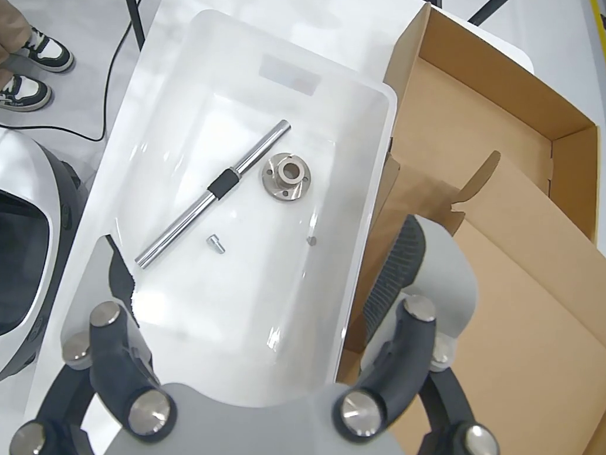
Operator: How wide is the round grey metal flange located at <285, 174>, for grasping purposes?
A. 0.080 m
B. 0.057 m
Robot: B
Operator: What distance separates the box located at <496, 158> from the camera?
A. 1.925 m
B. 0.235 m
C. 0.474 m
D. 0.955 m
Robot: B
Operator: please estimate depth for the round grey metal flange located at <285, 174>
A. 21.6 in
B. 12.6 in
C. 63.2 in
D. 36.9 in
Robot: B
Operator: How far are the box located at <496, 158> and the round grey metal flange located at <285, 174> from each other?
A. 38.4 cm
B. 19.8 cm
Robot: B
